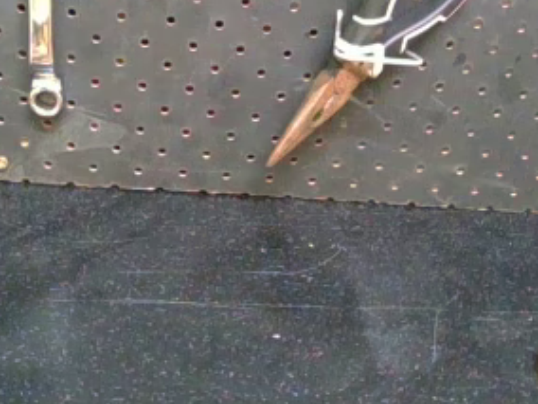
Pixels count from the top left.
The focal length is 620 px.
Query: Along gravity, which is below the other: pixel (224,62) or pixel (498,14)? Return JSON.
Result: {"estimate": "pixel (224,62)"}
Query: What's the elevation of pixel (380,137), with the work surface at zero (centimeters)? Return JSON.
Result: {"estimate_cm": 4.6}
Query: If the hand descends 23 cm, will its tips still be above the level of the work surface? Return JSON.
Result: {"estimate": false}
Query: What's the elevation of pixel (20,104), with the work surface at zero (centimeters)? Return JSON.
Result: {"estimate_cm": 5.0}
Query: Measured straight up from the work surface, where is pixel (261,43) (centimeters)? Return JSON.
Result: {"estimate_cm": 9.8}
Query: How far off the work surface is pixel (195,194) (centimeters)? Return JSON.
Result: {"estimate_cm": 0.0}
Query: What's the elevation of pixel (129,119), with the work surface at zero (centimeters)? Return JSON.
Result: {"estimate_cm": 4.6}
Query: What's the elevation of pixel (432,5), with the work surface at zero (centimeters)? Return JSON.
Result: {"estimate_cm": 13.1}
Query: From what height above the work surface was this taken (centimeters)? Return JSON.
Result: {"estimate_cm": 24.3}
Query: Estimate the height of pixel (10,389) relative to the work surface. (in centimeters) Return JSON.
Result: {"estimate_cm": 0.0}
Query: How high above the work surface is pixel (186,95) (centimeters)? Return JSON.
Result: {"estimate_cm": 6.3}
